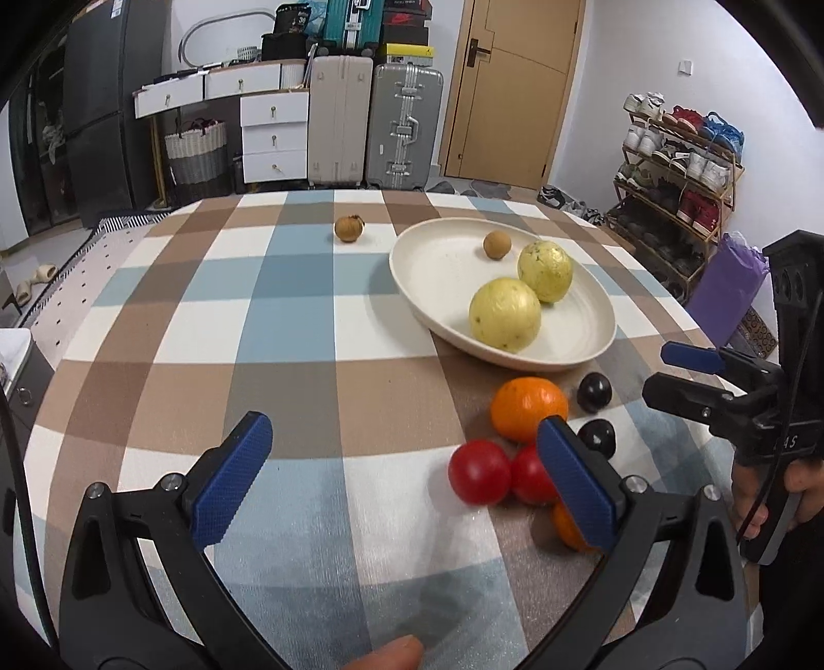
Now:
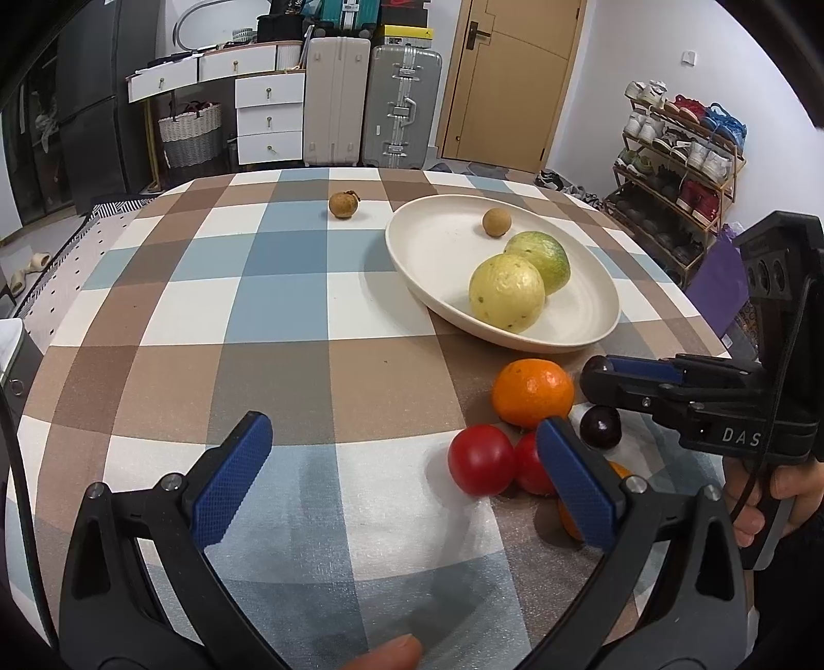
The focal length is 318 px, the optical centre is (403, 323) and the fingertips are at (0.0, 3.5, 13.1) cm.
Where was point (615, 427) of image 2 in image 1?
[609, 440]
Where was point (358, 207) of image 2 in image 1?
[362, 231]
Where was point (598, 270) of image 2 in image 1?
[595, 288]
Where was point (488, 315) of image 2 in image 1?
[485, 335]
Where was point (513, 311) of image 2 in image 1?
[507, 332]
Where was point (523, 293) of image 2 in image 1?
[517, 315]
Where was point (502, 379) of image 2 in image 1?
[500, 397]
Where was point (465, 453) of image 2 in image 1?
[464, 466]
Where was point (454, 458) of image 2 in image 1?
[454, 471]
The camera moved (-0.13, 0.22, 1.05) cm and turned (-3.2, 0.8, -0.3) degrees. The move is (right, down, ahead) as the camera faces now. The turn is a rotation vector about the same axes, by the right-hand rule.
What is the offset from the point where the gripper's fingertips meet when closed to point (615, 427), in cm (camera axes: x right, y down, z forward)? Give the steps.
Same point in image 1: (609, 440)
Lens distortion: large, but it has little effect on this depth
With the camera's turn undone = (609, 440) rotated by (3.2, -0.8, 0.3) degrees = (598, 420)
Disparity in x = 598 - 615 = -17 px
Pixels from centre = 598 - 403 = 195 px
Depth = (focal length * move right - pixels from centre * move ahead) / disparity = (318 * (-0.13) - 195 * 1.05) / (-17) = (-41.34 - 204.75) / (-17) = -246.09 / (-17) = 14.5 cm
Right of the camera ≈ 12.2 cm
Down from the camera ≈ 6.0 cm
From the fingertips = (right, down, depth) - fingertips = (12.2, 6.0, 14.5) - (0.0, 3.5, 13.1) = (12.2, 2.5, 1.4) cm
Between the fingers? no
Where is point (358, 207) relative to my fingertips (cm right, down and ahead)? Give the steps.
Same point in image 1: (362, 231)
Lens distortion: small
With the camera's turn undone = (362, 231) rotated by (3.2, -0.8, 0.3) degrees = (357, 211)
Disparity in y = 211 - 207 = 4 px, too small to triangulate
Estimated depth ≈ 28.4 cm
Right of the camera ≈ -4.2 cm
Down from the camera ≈ -10.9 cm
From the fingertips = (right, down, depth) - fingertips = (-4.2, -10.9, 28.4) - (0.0, 3.5, 13.1) = (-4.2, -14.4, 15.3) cm
Between the fingers? no
